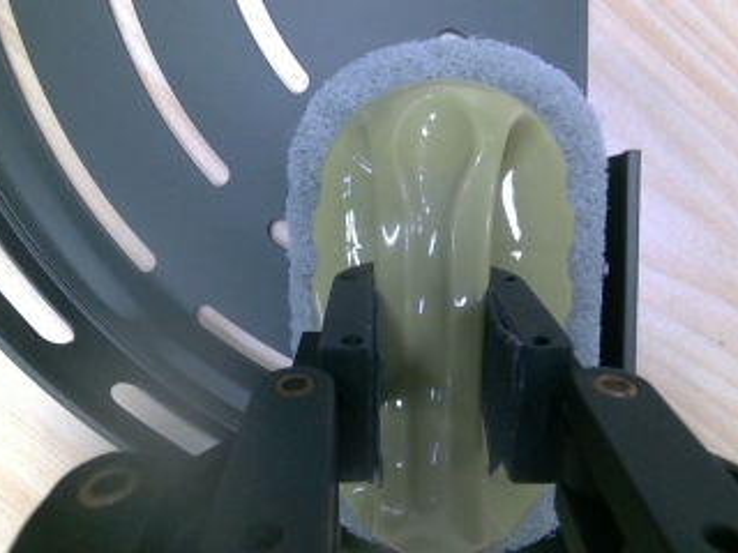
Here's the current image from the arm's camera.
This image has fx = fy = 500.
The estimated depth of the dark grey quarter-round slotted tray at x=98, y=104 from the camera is 169 millimeters.
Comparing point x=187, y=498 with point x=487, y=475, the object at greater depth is point x=487, y=475.
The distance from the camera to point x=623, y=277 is 115 millimeters.
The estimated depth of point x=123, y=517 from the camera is 53 millimeters.
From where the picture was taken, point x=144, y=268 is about 176 millimeters away.
